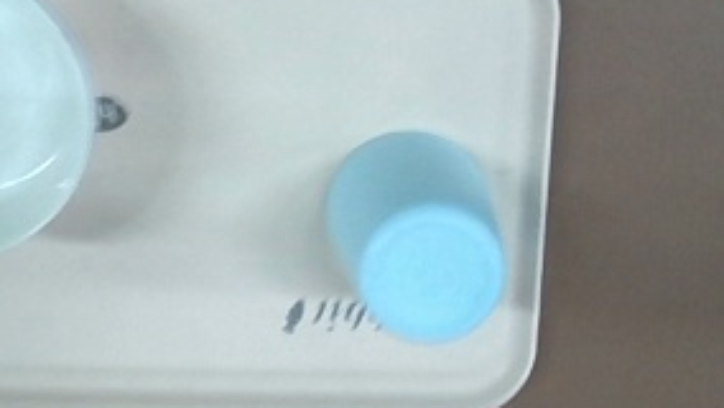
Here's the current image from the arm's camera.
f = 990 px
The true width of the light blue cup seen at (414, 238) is 6.0 cm.
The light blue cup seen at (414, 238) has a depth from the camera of 36.0 cm.
